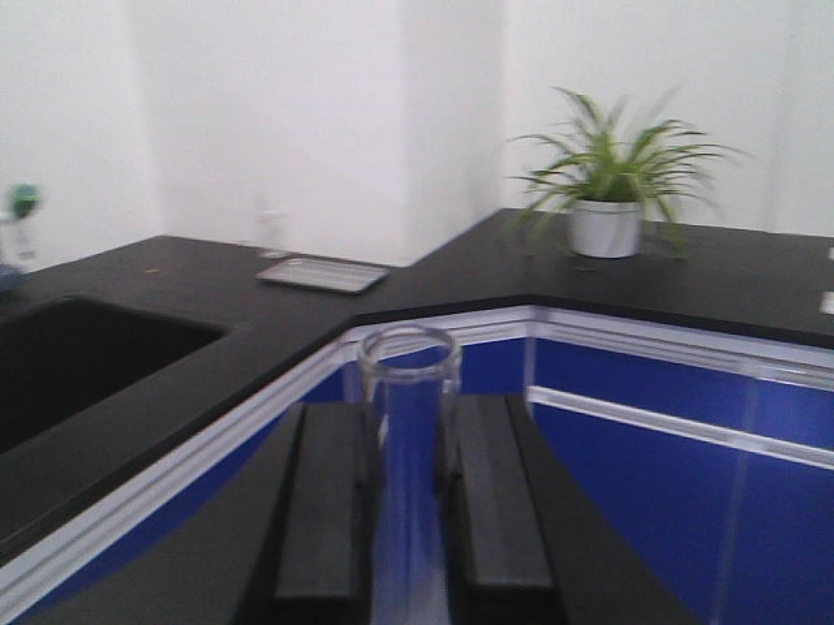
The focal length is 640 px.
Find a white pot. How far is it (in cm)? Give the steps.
Location: (603, 228)
Edge pixels: (570, 229), (640, 229)
Apparent size = 640 − 570 = 70 px
Physical size ≈ 15.0 cm
Depth = focal length × physical size / apparent size = 640 × 15.0 / 70 = 137.1 cm
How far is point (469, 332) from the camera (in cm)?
121.8
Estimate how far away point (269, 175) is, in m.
1.465
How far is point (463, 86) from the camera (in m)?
1.548
